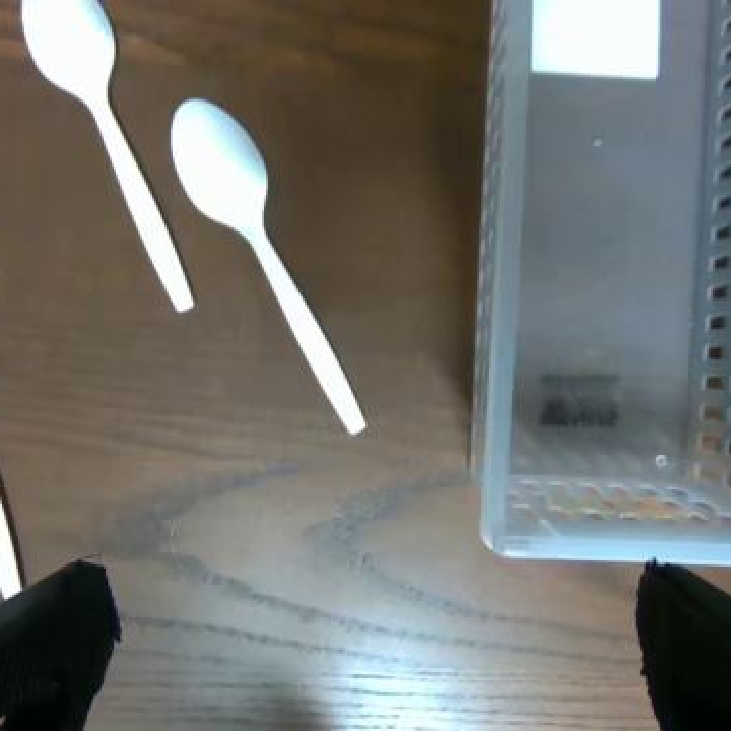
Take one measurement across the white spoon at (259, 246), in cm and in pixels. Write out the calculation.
Physical size ≈ 16.9 cm
Endpoints: (187, 101), (353, 434)
Apparent size = sqrt((353 - 187)^2 + (434 - 101)^2) = 372 px
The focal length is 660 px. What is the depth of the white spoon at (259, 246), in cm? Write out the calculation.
Distance from the camera = focal length * physical size / apparent size = 660 * 16.9 / 372 = 30.0 cm
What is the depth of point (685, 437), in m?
0.310
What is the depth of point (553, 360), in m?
0.308
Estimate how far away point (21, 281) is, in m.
0.297
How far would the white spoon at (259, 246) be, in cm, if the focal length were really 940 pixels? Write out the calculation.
Distance from the camera = focal length * physical size / apparent size = 940 * 16.9 / 372 = 42.7 cm
